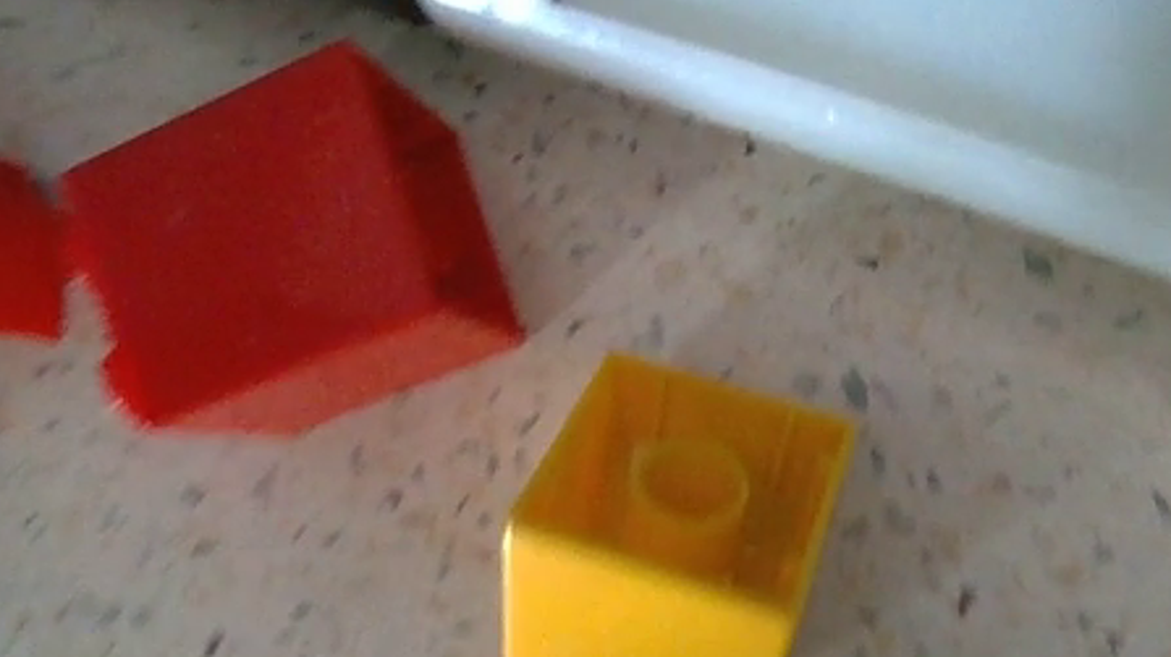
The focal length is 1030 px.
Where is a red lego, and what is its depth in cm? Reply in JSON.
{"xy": [284, 249], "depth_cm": 10.9}
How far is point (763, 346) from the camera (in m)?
0.131
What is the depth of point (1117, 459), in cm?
12.3
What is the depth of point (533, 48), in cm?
10.6
